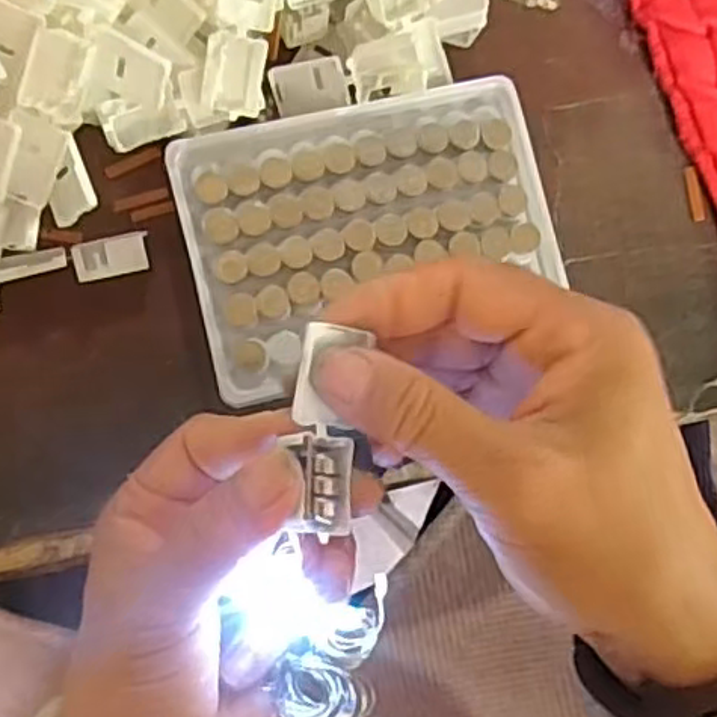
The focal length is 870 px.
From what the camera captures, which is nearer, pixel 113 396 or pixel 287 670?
pixel 287 670

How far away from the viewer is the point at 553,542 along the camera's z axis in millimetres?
216

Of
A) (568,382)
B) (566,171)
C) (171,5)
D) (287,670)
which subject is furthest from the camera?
(566,171)

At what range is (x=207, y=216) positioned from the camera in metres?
0.305

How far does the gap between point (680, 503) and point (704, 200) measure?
0.173 metres

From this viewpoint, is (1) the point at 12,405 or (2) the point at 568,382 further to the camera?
(1) the point at 12,405

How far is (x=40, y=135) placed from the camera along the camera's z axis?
27.7cm

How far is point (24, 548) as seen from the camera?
305 mm

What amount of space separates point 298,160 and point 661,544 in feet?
0.568

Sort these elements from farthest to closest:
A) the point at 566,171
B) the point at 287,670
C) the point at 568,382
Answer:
the point at 566,171
the point at 287,670
the point at 568,382

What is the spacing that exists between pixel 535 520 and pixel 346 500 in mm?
49

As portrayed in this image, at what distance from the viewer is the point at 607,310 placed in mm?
228

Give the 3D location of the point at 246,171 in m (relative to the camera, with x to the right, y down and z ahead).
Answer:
(-0.039, -0.065, 0.302)

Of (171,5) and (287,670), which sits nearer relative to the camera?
(287,670)

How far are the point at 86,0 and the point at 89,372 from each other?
126mm

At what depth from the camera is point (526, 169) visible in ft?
1.059

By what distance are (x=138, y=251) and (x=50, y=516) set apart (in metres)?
0.099

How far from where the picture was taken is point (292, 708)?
24.0 centimetres

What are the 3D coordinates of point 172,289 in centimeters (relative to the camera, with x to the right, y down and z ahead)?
(-6.8, -2.6, 31.8)

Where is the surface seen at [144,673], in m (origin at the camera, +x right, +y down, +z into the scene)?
(-0.056, 0.082, 0.226)

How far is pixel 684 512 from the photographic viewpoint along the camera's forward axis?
228mm

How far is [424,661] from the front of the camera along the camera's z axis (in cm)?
39.1

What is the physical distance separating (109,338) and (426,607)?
0.187 metres
